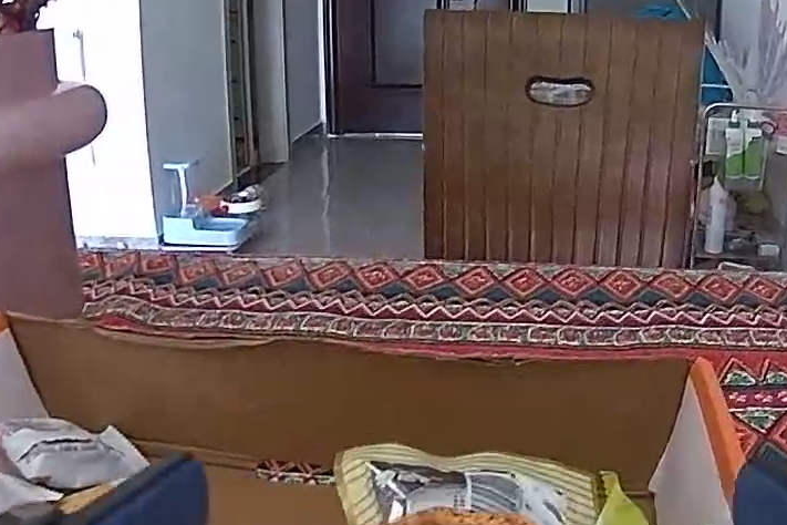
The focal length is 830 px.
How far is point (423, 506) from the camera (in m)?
0.240
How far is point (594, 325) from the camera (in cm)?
52.5
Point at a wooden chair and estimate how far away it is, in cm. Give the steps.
Location: (561, 134)
Edges: (423, 134), (698, 144)
Span in pixels = √((698 − 423)² + (144 − 134)²) = 275 px
True span ≈ 37.8 cm
Distance from the camera = focal length × true span / span in pixels = 830 × 37.8 / 275 = 114.1 cm
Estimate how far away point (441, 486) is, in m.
0.253
